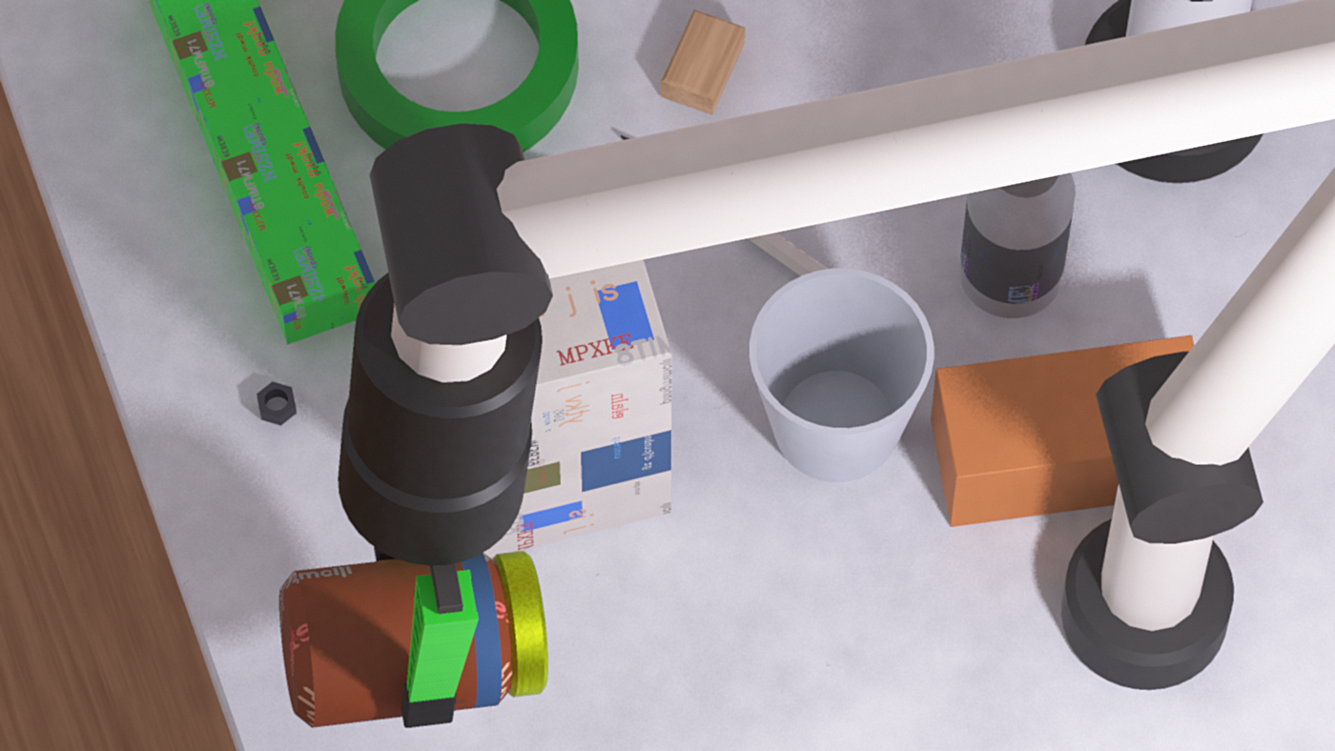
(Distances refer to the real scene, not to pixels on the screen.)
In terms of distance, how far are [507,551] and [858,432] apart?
0.559ft

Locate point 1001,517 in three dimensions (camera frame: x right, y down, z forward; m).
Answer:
(0.147, 0.063, 2.324)

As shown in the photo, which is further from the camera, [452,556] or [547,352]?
[547,352]

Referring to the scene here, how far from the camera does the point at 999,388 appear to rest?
7.532 feet

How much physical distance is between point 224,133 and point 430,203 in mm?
524

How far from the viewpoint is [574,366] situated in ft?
7.15

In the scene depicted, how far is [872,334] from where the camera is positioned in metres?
2.32

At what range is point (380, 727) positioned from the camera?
89.96 inches

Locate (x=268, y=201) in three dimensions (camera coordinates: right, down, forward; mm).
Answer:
(-178, -78, 2358)

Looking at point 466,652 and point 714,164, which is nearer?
point 714,164

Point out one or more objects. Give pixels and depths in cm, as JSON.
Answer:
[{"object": "block", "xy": [703, 62], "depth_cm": 240.5}]

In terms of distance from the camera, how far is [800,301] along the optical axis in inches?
90.66

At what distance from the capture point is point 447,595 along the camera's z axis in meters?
2.03

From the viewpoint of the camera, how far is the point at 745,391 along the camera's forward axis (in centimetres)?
235.4

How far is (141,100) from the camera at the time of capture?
2417mm

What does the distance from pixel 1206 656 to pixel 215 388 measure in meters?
0.46

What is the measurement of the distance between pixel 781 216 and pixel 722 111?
0.55 meters

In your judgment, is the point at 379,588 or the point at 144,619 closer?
the point at 379,588
